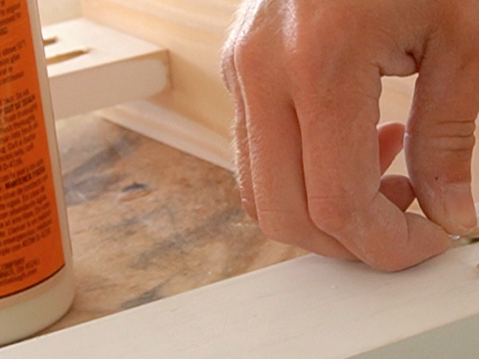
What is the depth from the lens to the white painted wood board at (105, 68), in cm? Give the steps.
Edge pixels: (46, 68), (169, 68)
True span parallel to the image plane ≈ 5.4 cm
Apparent span = 169 - 46 = 123 px
Focal length ≈ 2590 px
Depth = focal length · true span / apparent span = 2590 · 5.4 / 123 = 113.7 cm
